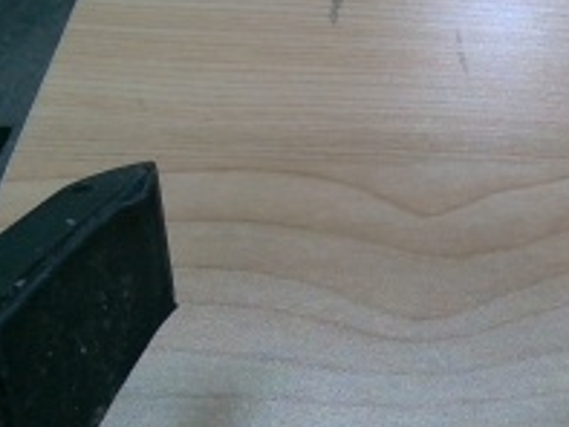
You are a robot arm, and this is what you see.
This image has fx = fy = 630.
Query: So which is further, the surface at 411,411 or the surface at 275,70?
Result: The surface at 275,70
Query: Give me the range from the camera to the surface at 443,44.
Result: 16.7 cm
Query: the camera and the surface at 414,82 less than 30 cm apart? Reply YES or NO.
Result: YES
Query: Pick the farther one: the surface at 506,111 or the surface at 151,359.
Result: The surface at 506,111
Query: In this picture, how far from the camera is the surface at 290,194?
Result: 14.2 cm
Query: I need the actual distance from the surface at 506,111 to the surface at 151,359, not the on-screen one.
Result: 10.0 cm
